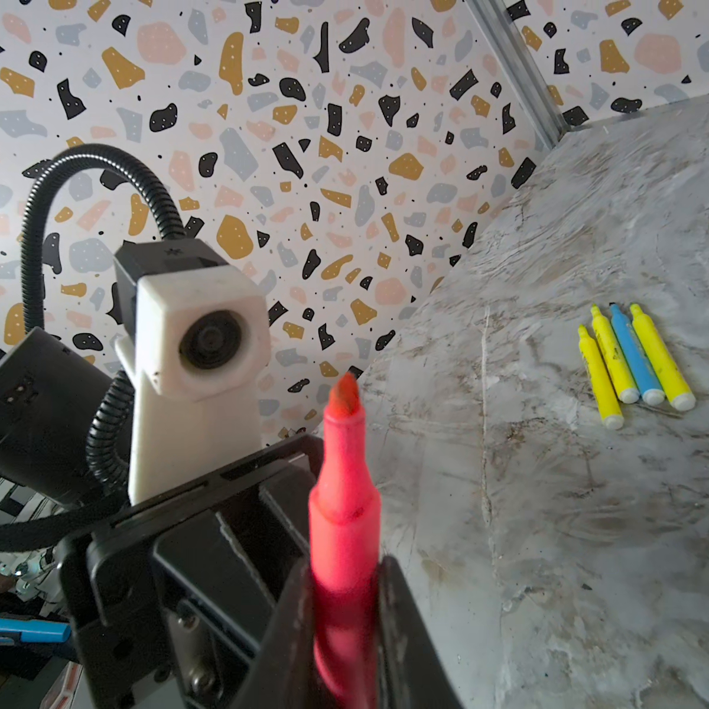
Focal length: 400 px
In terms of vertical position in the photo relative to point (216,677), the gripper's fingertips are further up.
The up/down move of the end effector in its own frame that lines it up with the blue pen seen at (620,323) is 62mm down.
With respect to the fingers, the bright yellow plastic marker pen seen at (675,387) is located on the right.
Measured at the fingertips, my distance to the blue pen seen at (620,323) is 397mm.
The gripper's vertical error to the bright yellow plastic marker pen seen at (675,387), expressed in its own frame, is 77mm down.
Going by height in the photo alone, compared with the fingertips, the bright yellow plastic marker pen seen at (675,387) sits higher.
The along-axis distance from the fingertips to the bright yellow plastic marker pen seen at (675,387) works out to 202mm.
